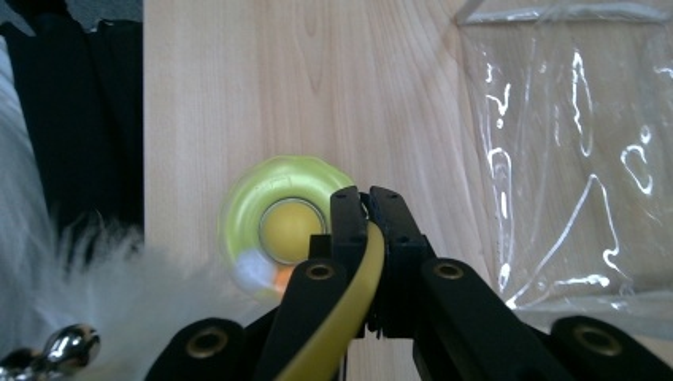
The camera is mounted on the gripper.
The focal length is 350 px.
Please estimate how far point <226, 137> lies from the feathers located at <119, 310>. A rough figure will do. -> 13 cm
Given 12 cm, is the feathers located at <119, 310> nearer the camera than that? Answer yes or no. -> no
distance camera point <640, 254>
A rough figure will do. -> 26 cm
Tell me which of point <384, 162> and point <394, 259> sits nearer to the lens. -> point <394, 259>
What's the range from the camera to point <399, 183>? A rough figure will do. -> 26 cm
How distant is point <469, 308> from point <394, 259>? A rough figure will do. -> 2 cm
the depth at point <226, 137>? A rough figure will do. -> 25 cm
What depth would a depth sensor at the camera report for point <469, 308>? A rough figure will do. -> 6 cm
